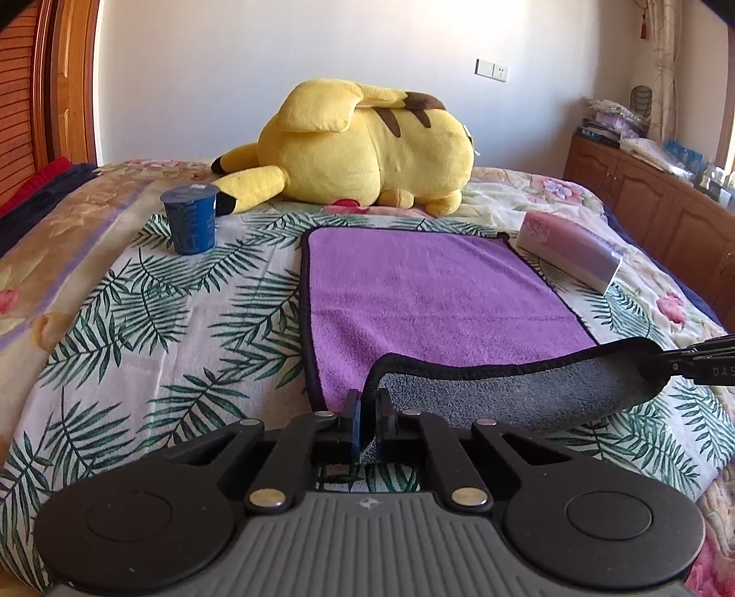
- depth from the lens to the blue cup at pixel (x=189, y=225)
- 0.304 m
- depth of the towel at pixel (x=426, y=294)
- 0.307 m
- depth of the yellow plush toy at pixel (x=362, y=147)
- 0.488 m
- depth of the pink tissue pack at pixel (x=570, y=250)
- 0.396 m
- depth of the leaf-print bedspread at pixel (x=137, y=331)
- 0.224 m
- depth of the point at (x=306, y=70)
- 1.148 m
